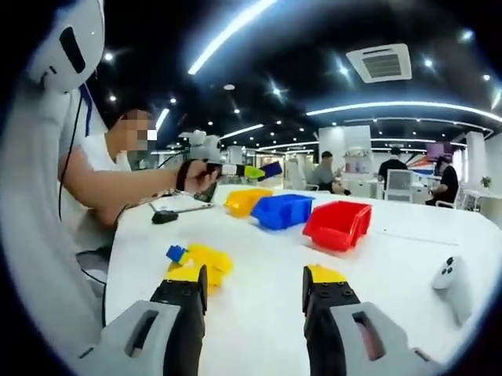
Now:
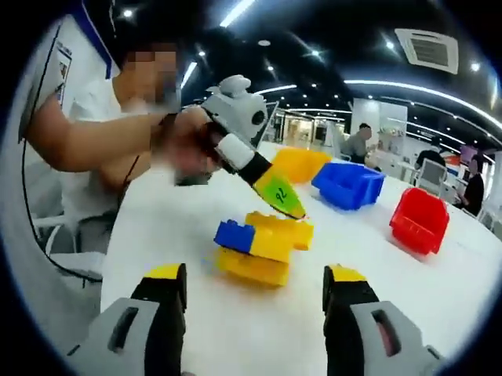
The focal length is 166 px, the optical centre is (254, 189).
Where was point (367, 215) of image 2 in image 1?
[296, 231]
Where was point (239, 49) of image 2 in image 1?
[207, 95]
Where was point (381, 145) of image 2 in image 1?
[348, 168]
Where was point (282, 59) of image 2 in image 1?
[246, 100]
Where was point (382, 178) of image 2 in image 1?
[310, 200]
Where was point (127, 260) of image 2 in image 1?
[124, 263]
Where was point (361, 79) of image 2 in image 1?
[323, 108]
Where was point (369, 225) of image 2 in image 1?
[294, 237]
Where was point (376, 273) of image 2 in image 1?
[282, 266]
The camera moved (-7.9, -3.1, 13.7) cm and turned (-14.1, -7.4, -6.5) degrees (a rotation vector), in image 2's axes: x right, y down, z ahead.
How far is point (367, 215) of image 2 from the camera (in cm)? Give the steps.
Match in image 1: (296, 231)
Lens distortion: too large to triangulate
Estimated depth ~ 28.6 cm
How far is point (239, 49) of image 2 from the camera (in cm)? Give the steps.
Match in image 1: (207, 95)
Lens distortion: too large to triangulate
Estimated depth ~ 249.6 cm
